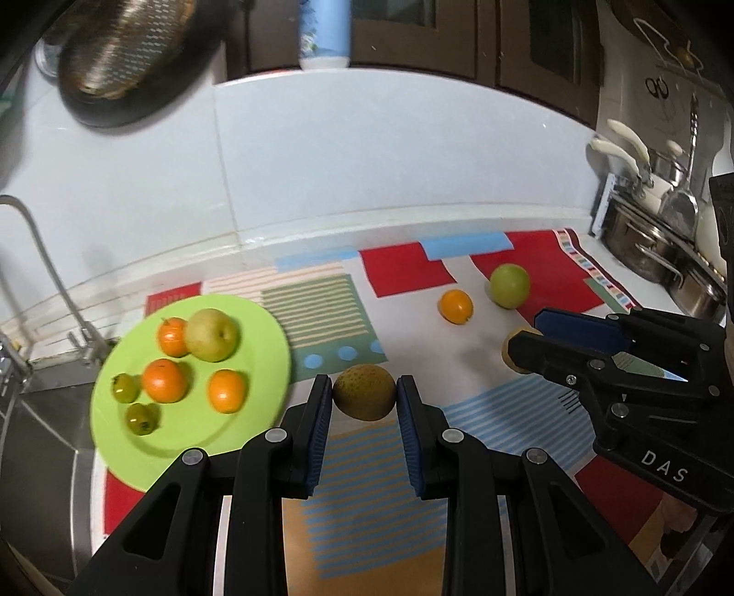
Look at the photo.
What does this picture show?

A gripper holds a round brownish fruit over a kitchen counter with a plate of fruit, a sink and some cookware around it.

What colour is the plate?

The plate is bright green.

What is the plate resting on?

A patterned cloth on a kitchen counter

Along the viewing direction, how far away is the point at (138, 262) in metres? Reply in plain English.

Estimated at 0.286 metres.

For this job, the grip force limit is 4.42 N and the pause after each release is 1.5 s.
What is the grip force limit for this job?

The grip force limit is 4.42 N.

